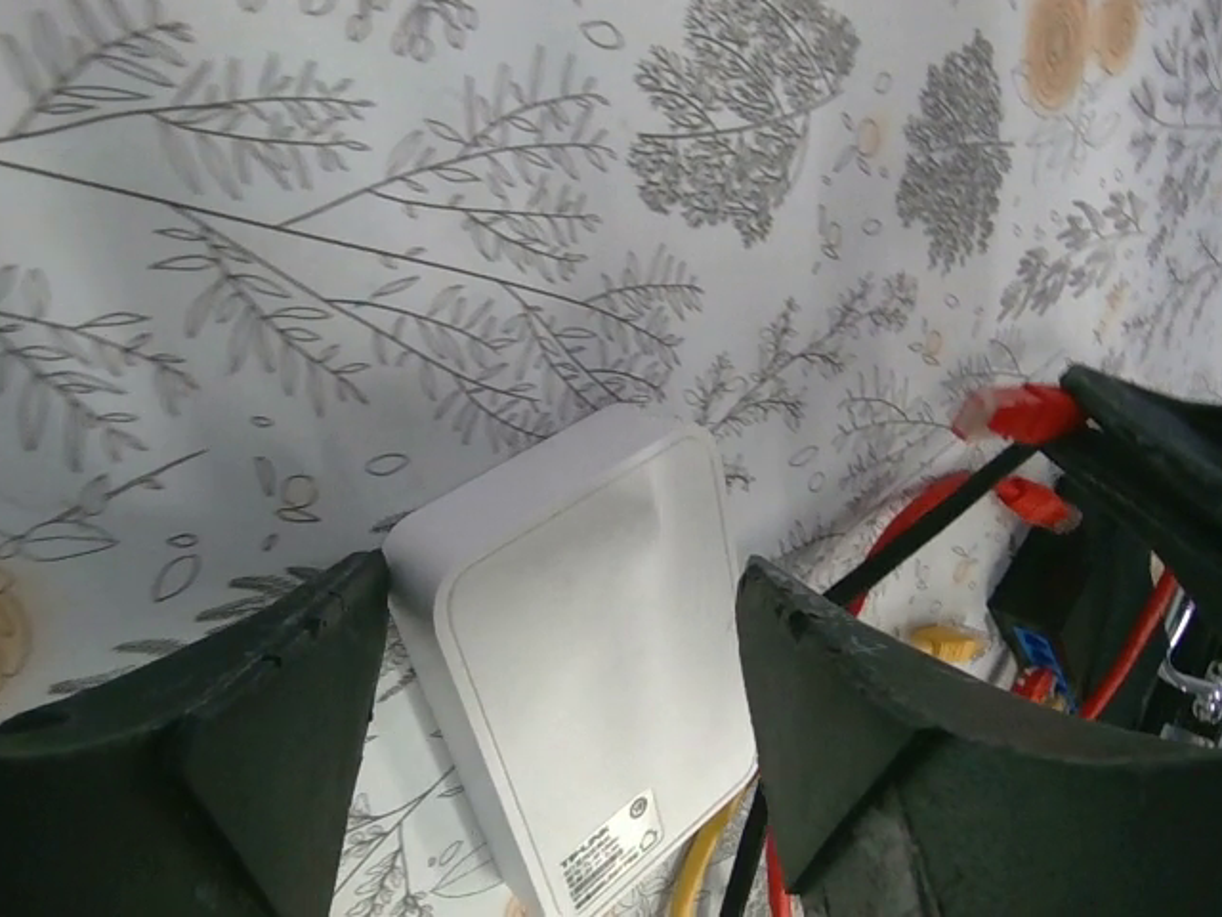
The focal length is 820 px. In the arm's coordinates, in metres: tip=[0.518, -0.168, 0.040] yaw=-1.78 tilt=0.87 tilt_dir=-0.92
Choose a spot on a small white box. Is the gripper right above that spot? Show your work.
Small white box: at (594, 707)
Going straight down, the gripper lands at: (555, 570)
Error right in the image ≈ 0.010 m
Error up in the image ≈ -0.031 m
Image right, in the arm's axes = (cos(yaw), sin(yaw)) = (cos(-1.78), sin(-1.78)) = (-0.208, -0.978)
Image up, in the arm's axes = (-sin(yaw), cos(yaw)) = (0.978, -0.208)
Move = error right · image right + error up · image up = 0.010 · (-0.208, -0.978) + (-0.031) · (0.978, -0.208) = (-0.032, -0.003) m
Target = tip + move = (0.518, -0.168) + (-0.032, -0.003) = (0.486, -0.171) m
Length of the move = √((-0.032)² + (-0.003)²) = 0.032 m
Lined up (within 0.02 m)? 0.032 ≥ 0.02, so no
